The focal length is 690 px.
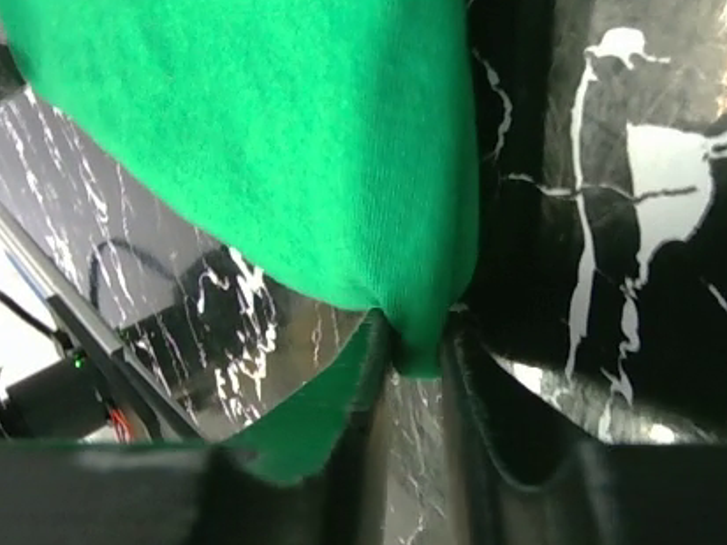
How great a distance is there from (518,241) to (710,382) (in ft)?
0.129

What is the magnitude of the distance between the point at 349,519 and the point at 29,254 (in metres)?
0.637

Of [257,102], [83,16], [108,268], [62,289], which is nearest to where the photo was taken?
[257,102]

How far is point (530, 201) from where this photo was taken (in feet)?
0.377

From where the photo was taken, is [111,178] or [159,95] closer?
[159,95]

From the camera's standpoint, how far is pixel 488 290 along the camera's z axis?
0.446 ft

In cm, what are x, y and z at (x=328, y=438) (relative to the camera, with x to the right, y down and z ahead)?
(-0.4, 1.9, 8.2)

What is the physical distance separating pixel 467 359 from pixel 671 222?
0.038 metres

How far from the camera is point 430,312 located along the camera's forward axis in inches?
5.05

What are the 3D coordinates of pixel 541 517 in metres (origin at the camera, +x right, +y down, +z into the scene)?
(0.012, 0.016, 0.045)

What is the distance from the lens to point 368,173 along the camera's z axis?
0.119 metres

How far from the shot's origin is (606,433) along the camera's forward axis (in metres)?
0.127

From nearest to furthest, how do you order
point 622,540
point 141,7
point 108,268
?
point 622,540
point 141,7
point 108,268

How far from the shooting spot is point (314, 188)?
0.136m

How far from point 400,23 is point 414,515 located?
16.1 cm

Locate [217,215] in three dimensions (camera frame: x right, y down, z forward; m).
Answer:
(-0.036, -0.015, 0.177)

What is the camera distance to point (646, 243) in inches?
3.93

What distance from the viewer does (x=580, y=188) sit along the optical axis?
0.105 metres

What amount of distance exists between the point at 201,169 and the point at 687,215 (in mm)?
119

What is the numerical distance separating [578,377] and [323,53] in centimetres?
7.4

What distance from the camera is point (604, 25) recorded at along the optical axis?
0.089 meters

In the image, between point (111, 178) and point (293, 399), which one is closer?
point (293, 399)
